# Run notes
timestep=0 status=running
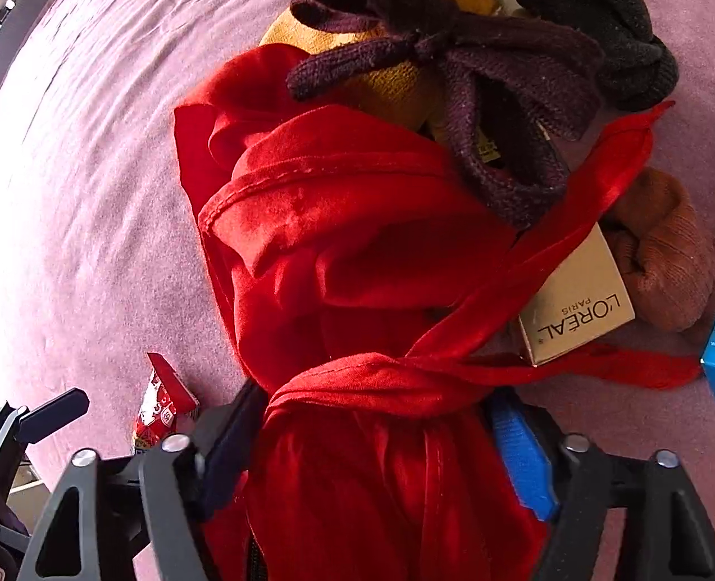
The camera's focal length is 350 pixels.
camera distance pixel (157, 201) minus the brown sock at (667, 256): 99 millimetres.
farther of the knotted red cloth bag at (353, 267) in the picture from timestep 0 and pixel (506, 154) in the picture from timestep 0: The knotted red cloth bag at (353, 267) in the picture from timestep 0.
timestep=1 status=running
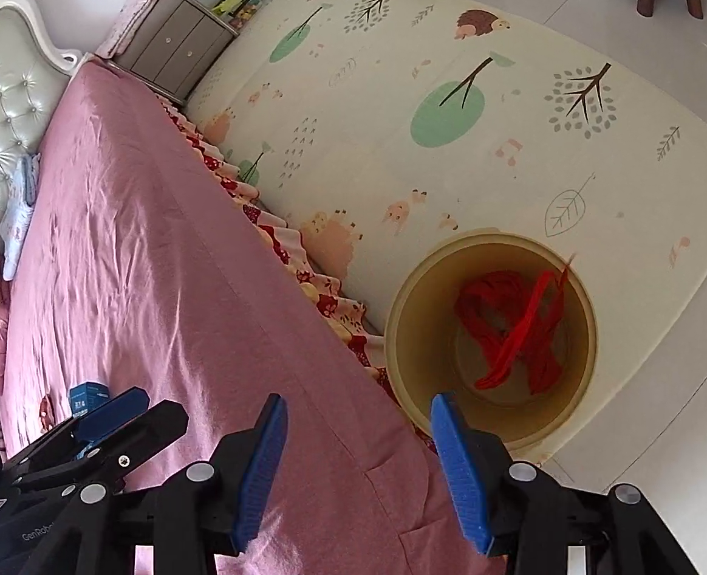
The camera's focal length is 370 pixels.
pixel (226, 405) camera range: 314 millimetres.
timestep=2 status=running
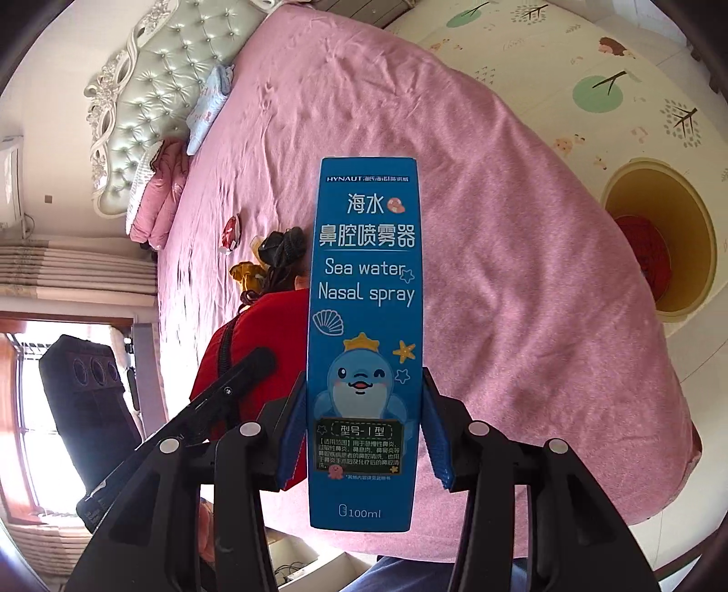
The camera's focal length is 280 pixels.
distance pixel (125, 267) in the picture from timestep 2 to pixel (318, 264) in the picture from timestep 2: 2694 millimetres.
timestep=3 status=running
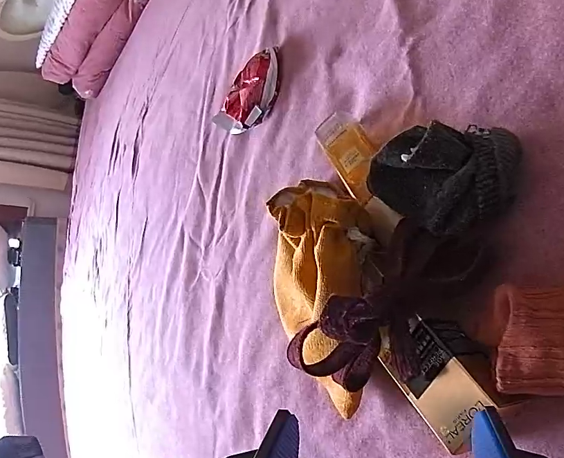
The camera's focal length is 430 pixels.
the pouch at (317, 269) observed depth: 225 millimetres.
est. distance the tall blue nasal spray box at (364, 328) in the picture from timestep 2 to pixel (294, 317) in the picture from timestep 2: 86 millimetres.
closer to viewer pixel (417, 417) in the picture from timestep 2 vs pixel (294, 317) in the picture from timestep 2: Pixel (417, 417) in the picture from timestep 2.
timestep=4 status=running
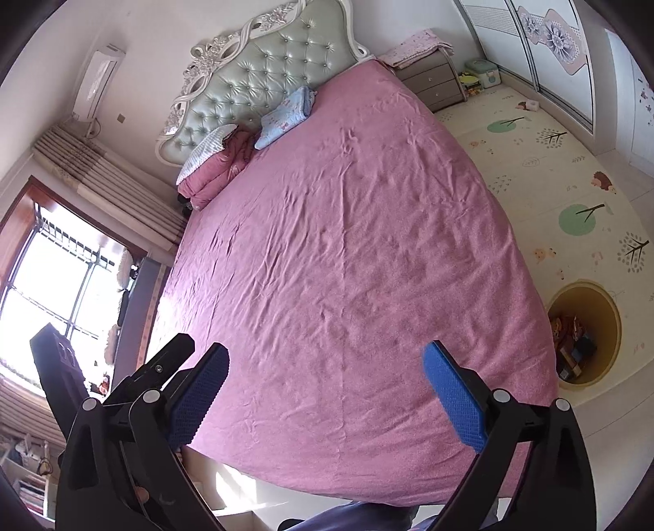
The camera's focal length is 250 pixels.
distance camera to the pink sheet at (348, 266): 602 millimetres.
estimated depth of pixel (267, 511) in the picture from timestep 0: 77 millimetres.
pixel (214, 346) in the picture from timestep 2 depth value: 174 millimetres.
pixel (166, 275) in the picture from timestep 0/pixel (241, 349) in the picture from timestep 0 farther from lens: Pixel (166, 275) in the picture from timestep 0.
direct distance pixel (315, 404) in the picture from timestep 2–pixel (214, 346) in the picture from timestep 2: 109 millimetres.
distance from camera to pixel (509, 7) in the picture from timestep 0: 101 millimetres.
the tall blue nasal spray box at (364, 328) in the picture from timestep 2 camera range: 108 millimetres.
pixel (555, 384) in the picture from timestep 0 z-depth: 113 millimetres.
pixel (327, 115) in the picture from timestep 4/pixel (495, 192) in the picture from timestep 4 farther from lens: Pixel (327, 115) in the picture from timestep 4.
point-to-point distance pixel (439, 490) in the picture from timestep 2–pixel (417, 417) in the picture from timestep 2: 207 millimetres.
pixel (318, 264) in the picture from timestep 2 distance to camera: 112 millimetres.
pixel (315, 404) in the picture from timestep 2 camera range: 105 millimetres.
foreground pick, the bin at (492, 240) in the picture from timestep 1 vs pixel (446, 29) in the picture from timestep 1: The bin at (492, 240) in the picture from timestep 1.
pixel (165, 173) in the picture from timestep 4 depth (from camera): 2128 millimetres.
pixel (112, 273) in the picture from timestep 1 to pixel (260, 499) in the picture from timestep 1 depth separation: 386 millimetres.
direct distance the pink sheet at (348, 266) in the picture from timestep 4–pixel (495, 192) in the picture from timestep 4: 895 millimetres.
